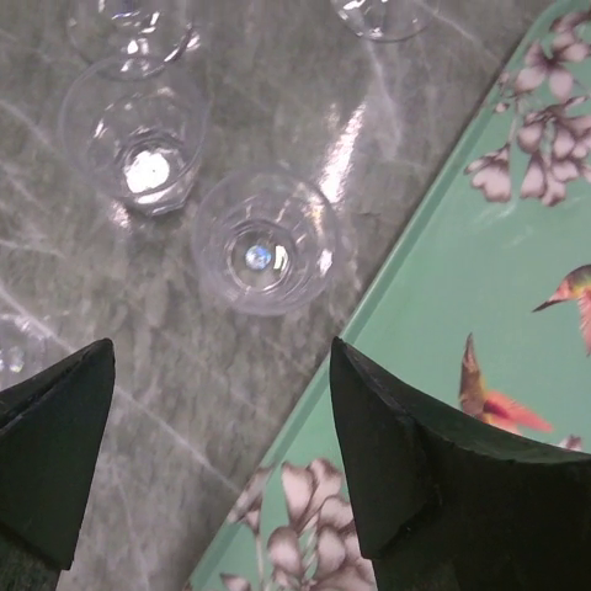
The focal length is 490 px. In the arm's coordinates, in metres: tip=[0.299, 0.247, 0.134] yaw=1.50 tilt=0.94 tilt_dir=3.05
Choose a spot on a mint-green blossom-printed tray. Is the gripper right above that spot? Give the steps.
Mint-green blossom-printed tray: pixel (488, 308)
Spot straight below the gripper: (223, 340)
Gap right in the image ≈ 0.148 m
Gap up in the image ≈ 0.018 m
Image right, in the arm's axes = (cos(yaw), sin(yaw)) = (cos(1.50), sin(1.50)) = (0.071, 0.997)
Image up, in the arm's axes = (-sin(yaw), cos(yaw)) = (-0.997, 0.071)
Move = gap right × image right + gap up × image up = 0.148 × (0.071, 0.997) + 0.018 × (-0.997, 0.071) = (-0.007, 0.149) m
Goal = tip + move = (0.299, 0.247) + (-0.007, 0.149) = (0.292, 0.396) m
Distance to move = √((-0.007)² + 0.149²) = 0.149 m
Lined up (within 0.02 m)? 0.149 ≥ 0.02, so no
